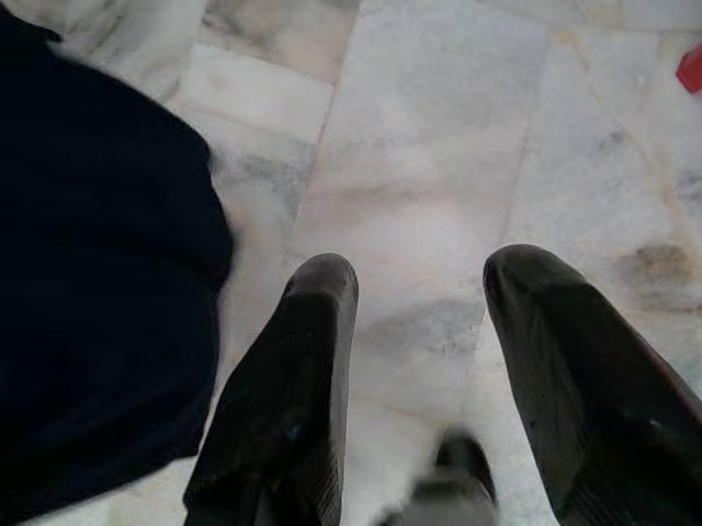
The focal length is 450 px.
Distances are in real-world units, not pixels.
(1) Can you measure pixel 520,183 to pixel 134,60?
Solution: approx. 0.763 m
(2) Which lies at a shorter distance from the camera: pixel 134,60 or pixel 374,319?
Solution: pixel 374,319
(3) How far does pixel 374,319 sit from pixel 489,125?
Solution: approx. 0.345 m
